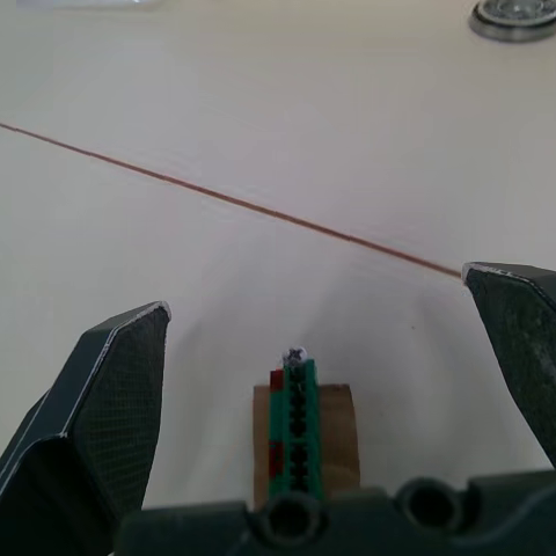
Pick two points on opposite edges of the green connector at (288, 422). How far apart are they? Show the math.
Physical span ~ 1.1 cm
Opposite edges: (269, 422), (318, 423)
Span in the image = sqrt((318 - 269)**2 + (423 - 422)**2) = 49 px
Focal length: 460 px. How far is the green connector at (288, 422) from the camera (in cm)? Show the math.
Distance = focal length * physical span / span in the image = 460 * 1.1 / 49 = 10.3 cm
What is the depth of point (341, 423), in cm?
10.6
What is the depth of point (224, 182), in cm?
18.7
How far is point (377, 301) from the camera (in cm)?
14.0
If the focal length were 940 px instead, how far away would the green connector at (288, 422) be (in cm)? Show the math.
Distance = focal length * physical span / span in the image = 940 * 1.1 / 49 = 21.1 cm
